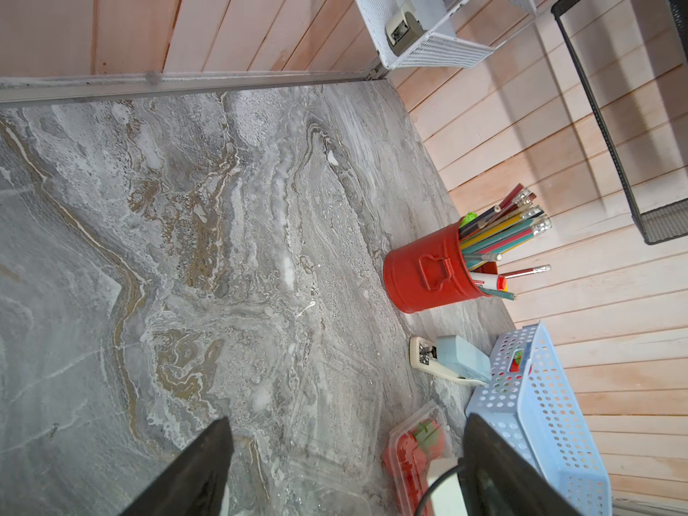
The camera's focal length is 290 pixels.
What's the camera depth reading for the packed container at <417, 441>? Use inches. 12 inches
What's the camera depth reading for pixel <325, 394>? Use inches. 11 inches
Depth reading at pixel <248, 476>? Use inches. 9 inches
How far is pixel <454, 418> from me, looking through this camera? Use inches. 16 inches
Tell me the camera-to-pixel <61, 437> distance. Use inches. 7 inches
